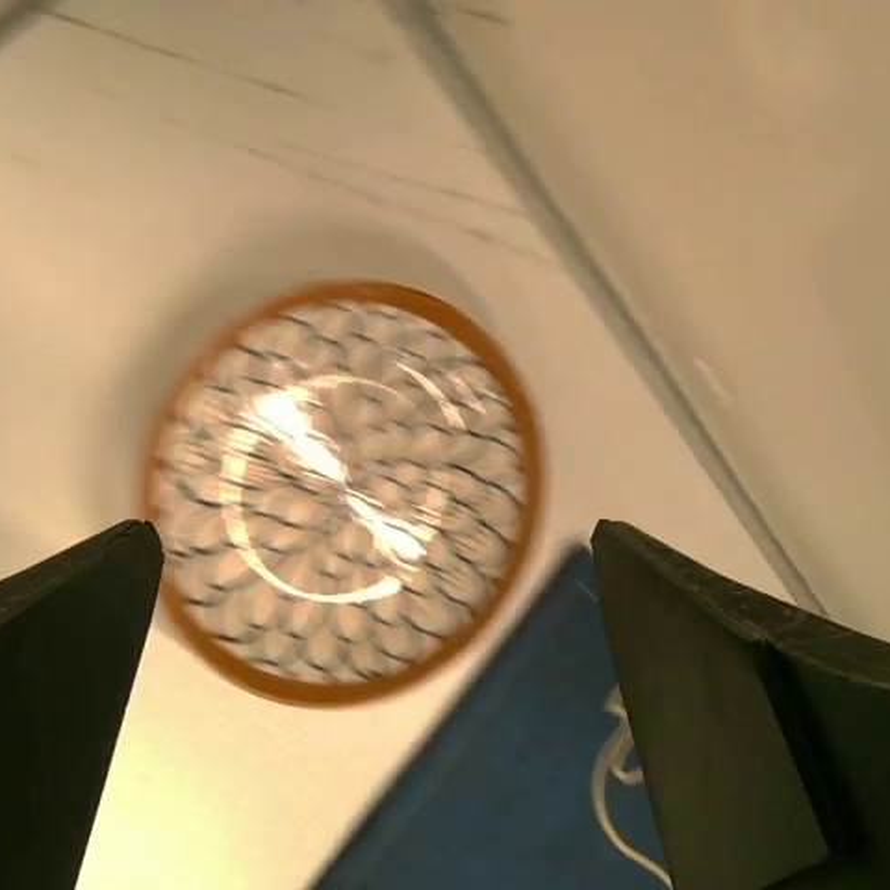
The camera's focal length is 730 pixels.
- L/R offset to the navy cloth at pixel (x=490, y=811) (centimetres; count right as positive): 6
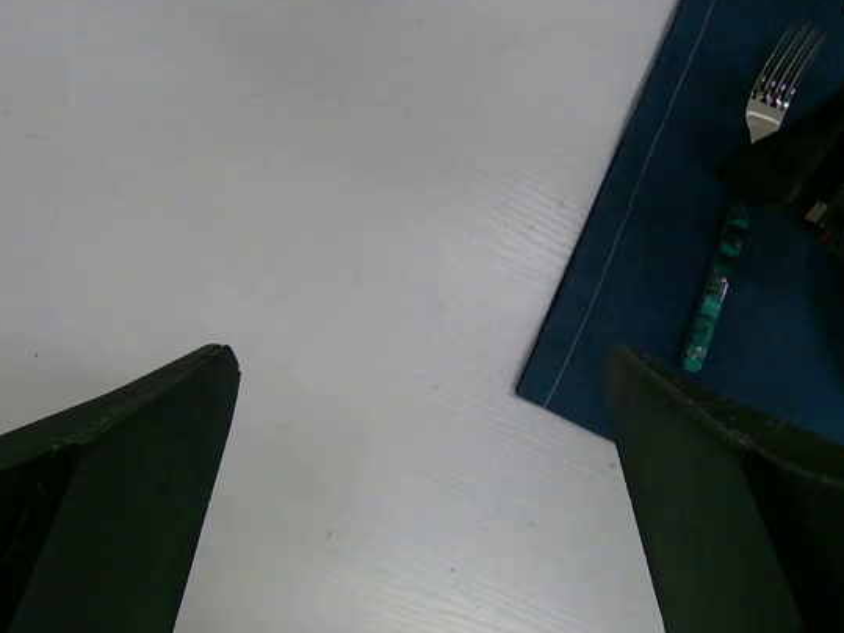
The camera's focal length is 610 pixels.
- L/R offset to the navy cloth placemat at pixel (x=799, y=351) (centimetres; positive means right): 22
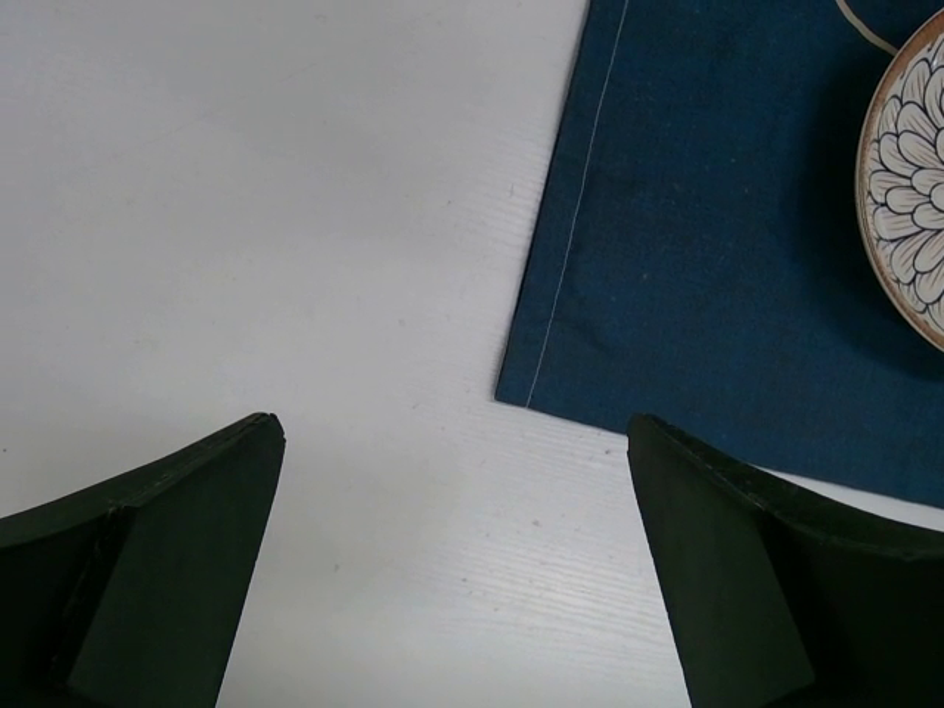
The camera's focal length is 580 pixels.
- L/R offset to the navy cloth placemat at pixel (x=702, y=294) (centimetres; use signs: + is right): 13
